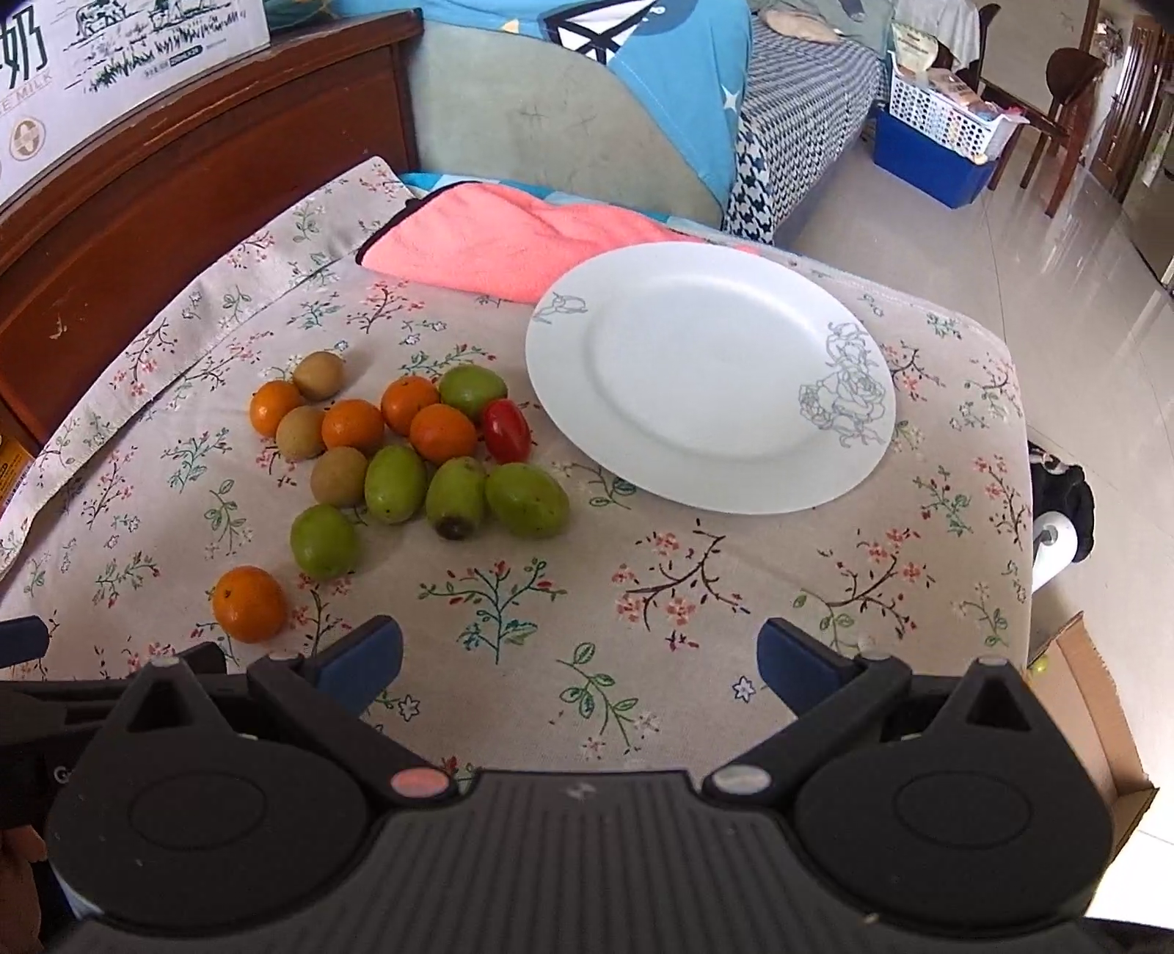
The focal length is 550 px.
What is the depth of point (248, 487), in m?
0.252
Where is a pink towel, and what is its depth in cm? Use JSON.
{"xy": [500, 235], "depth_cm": 33.7}
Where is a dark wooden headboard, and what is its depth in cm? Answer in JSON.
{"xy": [184, 169], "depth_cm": 26.6}
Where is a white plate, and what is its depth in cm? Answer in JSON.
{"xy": [661, 353], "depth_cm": 29.4}
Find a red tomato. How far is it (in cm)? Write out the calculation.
Location: (507, 430)
Opposite edges: (482, 432), (530, 429)
Size in the image = √((530 − 482)² + (432 − 429)²) = 48 px
True size ≈ 2.2 cm
Distance = focal length × true size / size in the image = 550 × 2.2 / 48 = 25.2 cm
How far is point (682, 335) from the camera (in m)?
0.303
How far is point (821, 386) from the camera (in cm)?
28.4
